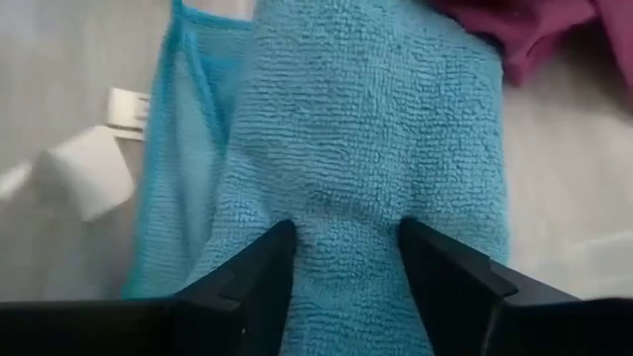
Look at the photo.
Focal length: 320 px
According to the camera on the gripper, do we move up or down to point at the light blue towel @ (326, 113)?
Up.

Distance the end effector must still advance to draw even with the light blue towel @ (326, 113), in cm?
1.0 cm.

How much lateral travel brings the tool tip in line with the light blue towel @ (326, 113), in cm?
0.9 cm to the left.

